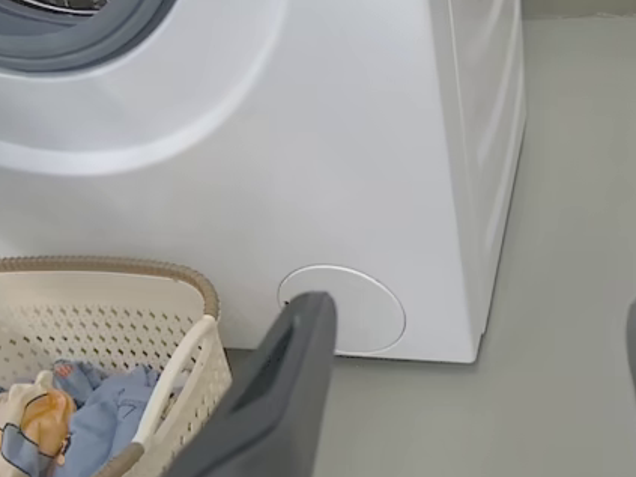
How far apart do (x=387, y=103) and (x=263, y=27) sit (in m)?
0.09

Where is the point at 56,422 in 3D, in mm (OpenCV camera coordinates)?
(-191, 135, 600)

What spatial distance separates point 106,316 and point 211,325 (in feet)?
0.53

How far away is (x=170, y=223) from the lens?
599 mm

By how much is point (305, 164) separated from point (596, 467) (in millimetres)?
305

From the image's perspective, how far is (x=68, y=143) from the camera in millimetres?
597

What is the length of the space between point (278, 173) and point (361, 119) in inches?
3.30

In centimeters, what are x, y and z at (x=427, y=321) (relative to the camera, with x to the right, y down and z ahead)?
(8.6, 6.5, 57.7)

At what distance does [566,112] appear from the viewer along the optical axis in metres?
0.91

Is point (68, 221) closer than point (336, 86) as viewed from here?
No

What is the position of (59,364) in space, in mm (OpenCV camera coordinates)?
(-213, 105, 675)

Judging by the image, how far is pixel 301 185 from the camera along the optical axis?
0.53 metres

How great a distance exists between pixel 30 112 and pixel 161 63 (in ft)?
0.41

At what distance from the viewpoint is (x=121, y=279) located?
644 millimetres

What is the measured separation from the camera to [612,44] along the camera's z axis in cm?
102.5

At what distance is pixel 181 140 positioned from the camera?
0.55 meters

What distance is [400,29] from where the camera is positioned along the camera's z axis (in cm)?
42.2

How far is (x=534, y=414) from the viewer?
57.6 centimetres

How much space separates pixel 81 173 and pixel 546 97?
61.1 cm
